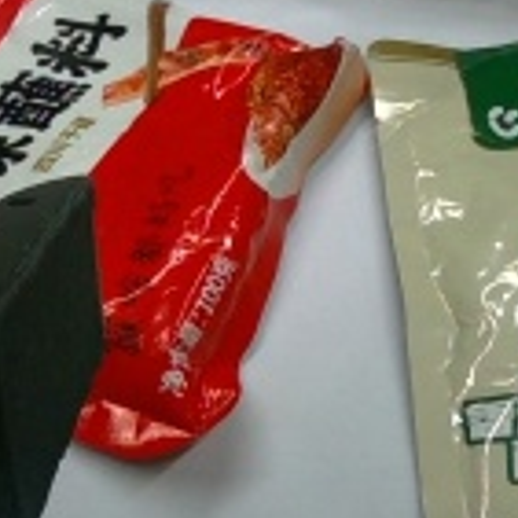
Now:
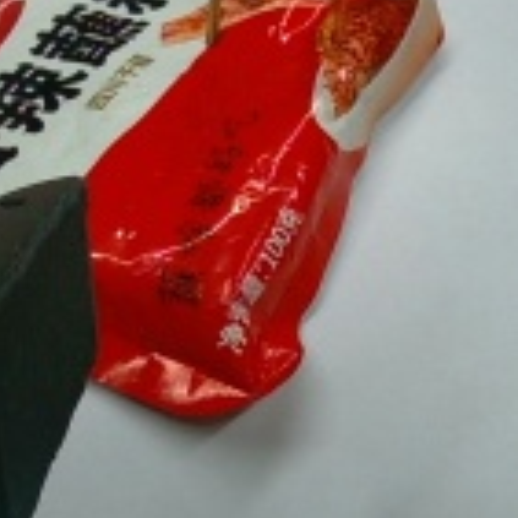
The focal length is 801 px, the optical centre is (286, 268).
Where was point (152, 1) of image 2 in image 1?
[94, 65]
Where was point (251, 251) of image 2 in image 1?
[188, 299]
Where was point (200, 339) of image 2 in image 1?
[142, 385]
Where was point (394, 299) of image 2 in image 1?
[328, 336]
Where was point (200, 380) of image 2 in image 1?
[145, 423]
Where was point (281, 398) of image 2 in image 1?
[222, 436]
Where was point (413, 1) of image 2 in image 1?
[337, 54]
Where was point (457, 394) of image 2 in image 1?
[388, 423]
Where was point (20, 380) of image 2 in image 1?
on the gripper
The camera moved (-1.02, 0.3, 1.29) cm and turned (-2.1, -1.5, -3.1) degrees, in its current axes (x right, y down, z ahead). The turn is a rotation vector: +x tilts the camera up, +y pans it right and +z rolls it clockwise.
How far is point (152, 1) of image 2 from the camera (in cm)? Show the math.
In image 1: (94, 65)
Lens distortion: small
With the camera's turn undone = (94, 65) rotated by (2.1, 1.5, 3.1) degrees = (126, 25)
Parallax in x = 126 − 152 = -26 px
Pixels from centre = 126 − 286 = -160 px
Depth = (focal length × move right − pixels from centre × move ahead) ÷ parallax = (801 × (-1.02) − (-160) × 1.29) ÷ (-26) = (-817.02 − (-206.4)) ÷ (-26) = -610.62 ÷ (-26) = 23.5 cm
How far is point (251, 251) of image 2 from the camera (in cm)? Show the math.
In image 1: (188, 299)
Lens distortion: small
With the camera's turn undone = (188, 299) rotated by (2.1, 1.5, 3.1) degrees = (209, 265)
Parallax in x = 209 − 251 = -42 px
Pixels from centre = 209 − 286 = -77 px
Depth = (focal length × move right − pixels from centre × move ahead) ÷ parallax = (801 × (-1.02) − (-77) × 1.29) ÷ (-42) = (-817.02 − (-99.33)) ÷ (-42) = -717.69 ÷ (-42) = 17.1 cm
